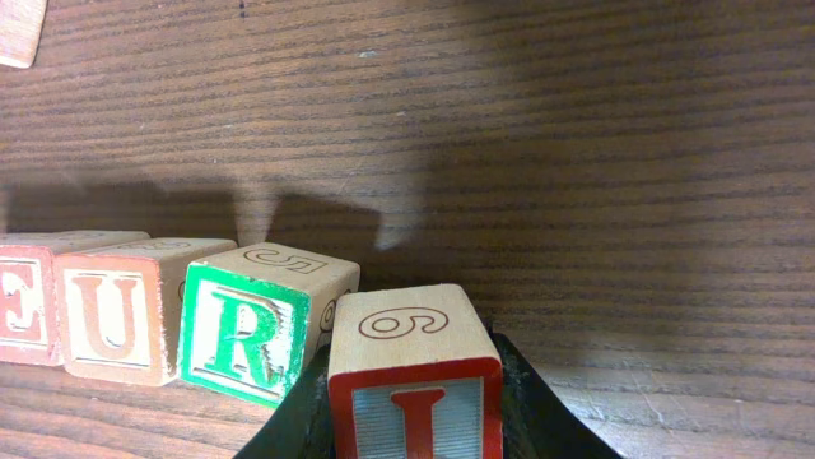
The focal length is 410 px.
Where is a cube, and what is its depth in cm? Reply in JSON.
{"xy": [414, 364], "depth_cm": 7.1}
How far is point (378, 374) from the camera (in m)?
0.071
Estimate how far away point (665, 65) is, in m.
0.091
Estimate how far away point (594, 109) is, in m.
0.095
